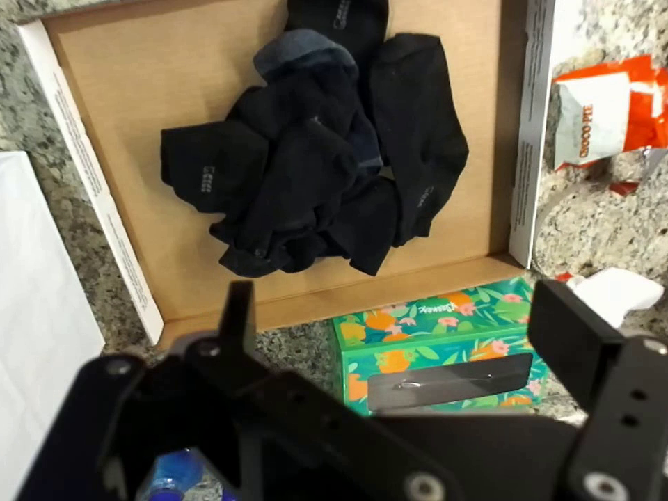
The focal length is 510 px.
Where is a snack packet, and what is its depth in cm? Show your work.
Position in the image: (618, 94)
Endpoints: (602, 63), (620, 152)
Apparent size = sqrt((620 - 602)**2 + (152 - 63)**2) = 91 px
True size ~ 8.2 cm
Distance from the camera = focal length * true size / apparent size = 510 * 8.2 / 91 = 46.0 cm
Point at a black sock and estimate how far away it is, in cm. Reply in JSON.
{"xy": [342, 21], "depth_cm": 40.1}
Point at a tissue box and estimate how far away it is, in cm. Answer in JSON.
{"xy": [435, 353], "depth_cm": 50.8}
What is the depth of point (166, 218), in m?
0.493
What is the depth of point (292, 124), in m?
0.423
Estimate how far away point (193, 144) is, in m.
0.424
